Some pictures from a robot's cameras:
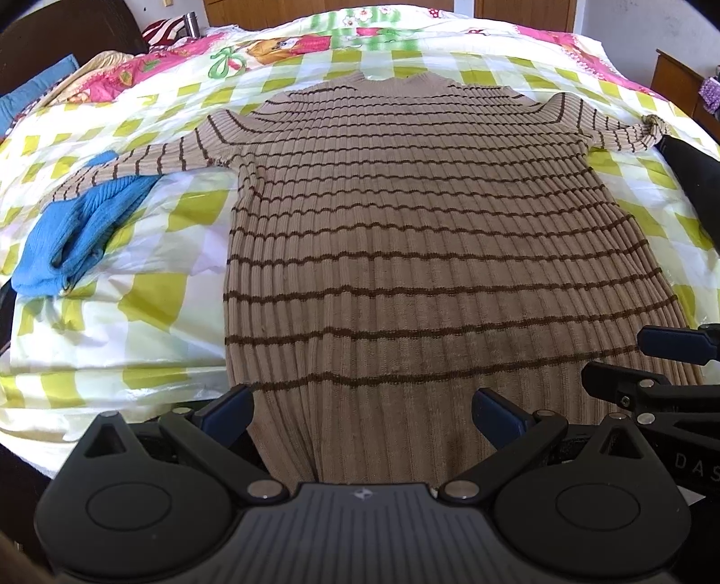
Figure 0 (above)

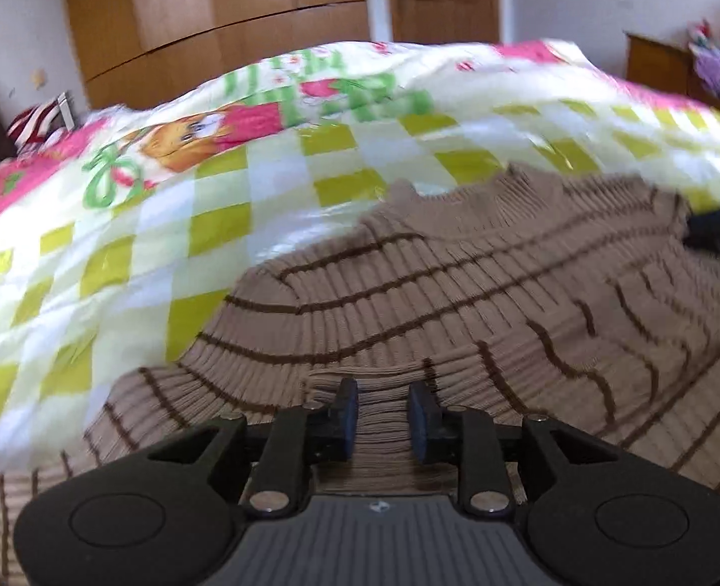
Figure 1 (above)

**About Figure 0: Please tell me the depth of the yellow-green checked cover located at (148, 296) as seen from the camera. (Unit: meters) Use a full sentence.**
The yellow-green checked cover located at (148, 296) sits 0.216 m from the camera.

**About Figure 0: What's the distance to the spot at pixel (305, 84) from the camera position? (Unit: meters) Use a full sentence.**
The distance between the camera and the spot at pixel (305, 84) comes out to 0.422 m.

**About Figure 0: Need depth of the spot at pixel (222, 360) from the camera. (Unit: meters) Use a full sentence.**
From where the picture was taken, the spot at pixel (222, 360) is about 0.199 m away.

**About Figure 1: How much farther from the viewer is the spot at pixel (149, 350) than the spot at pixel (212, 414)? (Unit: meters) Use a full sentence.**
The front-to-back separation from the spot at pixel (212, 414) back to the spot at pixel (149, 350) is 0.047 m.

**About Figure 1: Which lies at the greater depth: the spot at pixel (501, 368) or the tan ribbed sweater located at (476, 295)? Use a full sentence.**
For the spot at pixel (501, 368) versus the tan ribbed sweater located at (476, 295), the deeper object is the tan ribbed sweater located at (476, 295).

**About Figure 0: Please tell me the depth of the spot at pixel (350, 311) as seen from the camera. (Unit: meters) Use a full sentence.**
The spot at pixel (350, 311) appears at a camera distance of 0.197 m.

